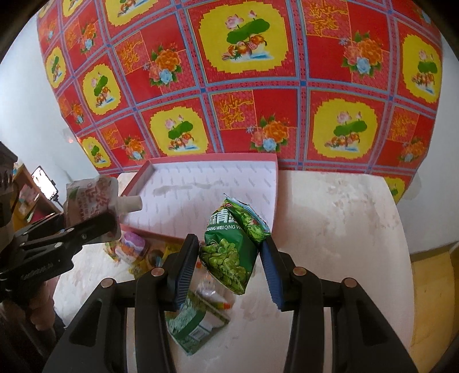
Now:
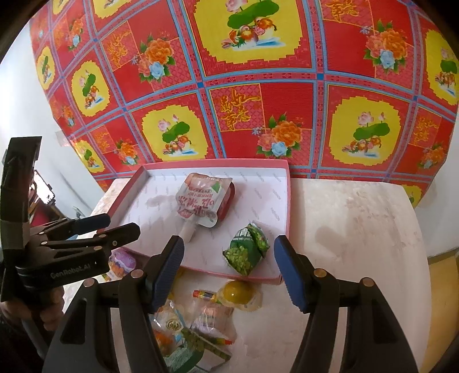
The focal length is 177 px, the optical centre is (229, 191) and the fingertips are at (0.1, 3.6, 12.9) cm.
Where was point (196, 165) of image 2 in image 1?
[198, 159]
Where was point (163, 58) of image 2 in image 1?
[171, 66]
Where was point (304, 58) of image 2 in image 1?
[289, 68]
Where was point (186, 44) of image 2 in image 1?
[192, 55]
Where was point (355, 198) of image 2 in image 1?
[337, 186]
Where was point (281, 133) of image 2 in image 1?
[271, 131]
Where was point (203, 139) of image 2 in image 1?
[204, 136]
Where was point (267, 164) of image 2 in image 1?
[259, 158]
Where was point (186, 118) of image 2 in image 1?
[189, 118]
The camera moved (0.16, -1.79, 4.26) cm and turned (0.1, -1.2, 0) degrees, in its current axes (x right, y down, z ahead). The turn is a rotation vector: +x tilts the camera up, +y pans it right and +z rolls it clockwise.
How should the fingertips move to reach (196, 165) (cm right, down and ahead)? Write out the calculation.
In image 1: (198, 159)
Lens distortion: small
With the camera's turn undone = (198, 159) rotated by (-0.1, 1.2, 0) degrees = (202, 159)
Disparity in x = 202 - 196 = 6 px, too small to triangulate
Estimated depth: about 29.8 cm
Right of the camera: about -5.7 cm
Down from the camera: about -4.6 cm
From the fingertips = (right, down, depth) - fingertips = (-5.7, -4.6, 29.8) - (0.1, 3.6, 12.9) = (-5.8, -8.2, 16.9) cm
Is that point where the fingertips would close? no
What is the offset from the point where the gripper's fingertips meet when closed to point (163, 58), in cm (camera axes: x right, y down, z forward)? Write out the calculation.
In image 1: (171, 66)
Lens distortion: too large to triangulate
Estimated depth: about 16.8 cm
Right of the camera: about -8.7 cm
Down from the camera: about -17.4 cm
From the fingertips = (right, down, depth) - fingertips = (-8.7, -17.4, 16.8) - (0.1, 3.6, 12.9) = (-8.8, -21.0, 3.9) cm
Is that point where the fingertips would close? no
